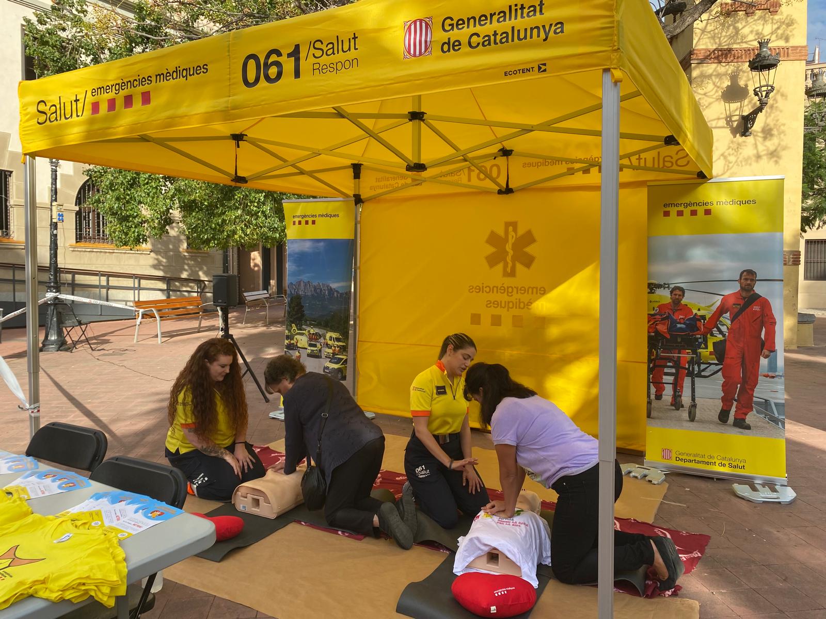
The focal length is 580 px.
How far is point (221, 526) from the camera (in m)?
3.525
